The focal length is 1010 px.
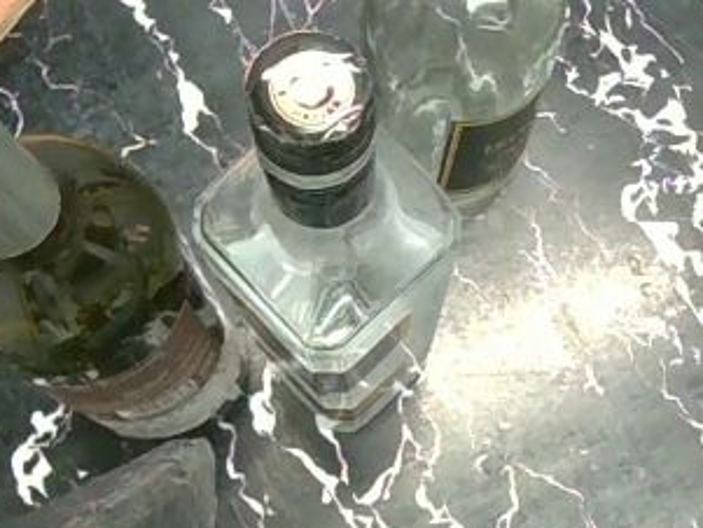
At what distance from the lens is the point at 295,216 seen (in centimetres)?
27.3

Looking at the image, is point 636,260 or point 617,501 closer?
point 617,501

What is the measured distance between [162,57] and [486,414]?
245 millimetres

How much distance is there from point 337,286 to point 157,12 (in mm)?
304

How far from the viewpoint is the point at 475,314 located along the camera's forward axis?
19.69 inches

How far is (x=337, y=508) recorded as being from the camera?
475 millimetres

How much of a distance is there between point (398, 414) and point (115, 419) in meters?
0.140

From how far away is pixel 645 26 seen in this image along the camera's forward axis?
54.5 centimetres

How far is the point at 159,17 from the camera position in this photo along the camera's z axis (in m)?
0.552

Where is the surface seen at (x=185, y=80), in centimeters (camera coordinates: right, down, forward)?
(-8.0, -9.1, 54.1)

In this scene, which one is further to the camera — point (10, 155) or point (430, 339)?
point (430, 339)

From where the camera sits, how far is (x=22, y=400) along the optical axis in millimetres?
495

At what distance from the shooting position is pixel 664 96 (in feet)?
1.748

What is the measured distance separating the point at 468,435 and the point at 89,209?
24.2 cm

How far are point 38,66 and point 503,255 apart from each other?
0.822ft

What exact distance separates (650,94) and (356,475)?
254 mm

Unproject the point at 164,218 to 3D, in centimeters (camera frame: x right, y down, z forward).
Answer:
(-5.5, -1.3, 32.4)

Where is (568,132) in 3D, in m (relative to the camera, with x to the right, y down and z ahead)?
(0.115, -0.069, 0.528)

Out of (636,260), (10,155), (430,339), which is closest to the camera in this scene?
(10,155)

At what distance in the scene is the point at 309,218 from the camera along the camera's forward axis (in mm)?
268

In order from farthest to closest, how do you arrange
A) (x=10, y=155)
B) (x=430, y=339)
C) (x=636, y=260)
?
(x=636, y=260) > (x=430, y=339) > (x=10, y=155)

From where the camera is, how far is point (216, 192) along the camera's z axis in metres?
0.317
